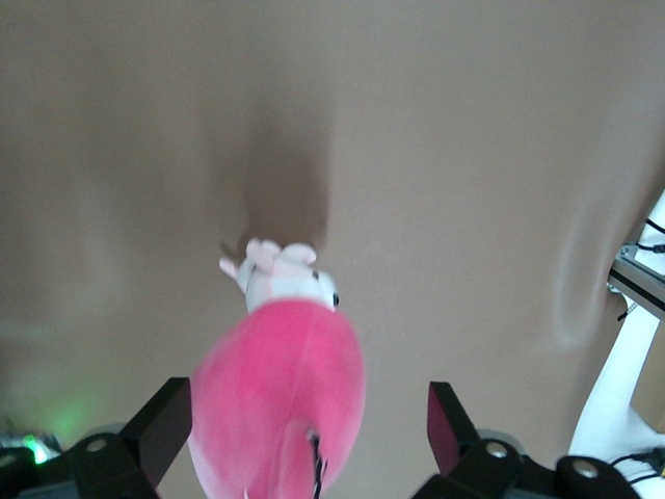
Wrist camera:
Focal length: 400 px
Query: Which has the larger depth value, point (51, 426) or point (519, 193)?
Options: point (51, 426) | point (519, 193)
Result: point (51, 426)
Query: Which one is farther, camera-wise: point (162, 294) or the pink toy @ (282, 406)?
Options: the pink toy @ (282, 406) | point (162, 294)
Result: point (162, 294)
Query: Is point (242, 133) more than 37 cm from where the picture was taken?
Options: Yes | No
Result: Yes
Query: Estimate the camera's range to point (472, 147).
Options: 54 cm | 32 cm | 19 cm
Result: 54 cm
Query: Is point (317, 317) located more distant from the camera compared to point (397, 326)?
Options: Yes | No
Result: No
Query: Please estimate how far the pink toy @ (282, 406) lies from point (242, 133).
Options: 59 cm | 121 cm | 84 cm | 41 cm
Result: 41 cm
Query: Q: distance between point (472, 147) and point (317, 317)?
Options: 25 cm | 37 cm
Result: 37 cm
